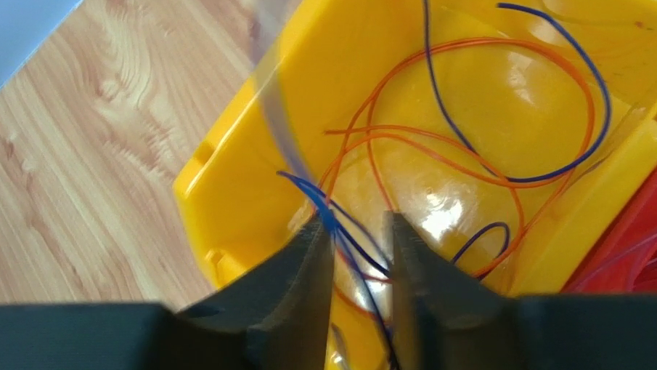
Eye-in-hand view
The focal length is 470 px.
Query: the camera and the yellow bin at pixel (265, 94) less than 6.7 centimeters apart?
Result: no
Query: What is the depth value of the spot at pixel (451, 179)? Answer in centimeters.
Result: 21.0 centimeters
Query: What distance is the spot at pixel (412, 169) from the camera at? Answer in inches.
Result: 8.6 inches
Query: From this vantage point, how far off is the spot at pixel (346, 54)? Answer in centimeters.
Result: 18.3 centimeters
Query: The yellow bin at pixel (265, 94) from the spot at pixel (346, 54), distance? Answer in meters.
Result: 0.041 meters
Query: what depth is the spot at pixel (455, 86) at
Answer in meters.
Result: 0.214 meters
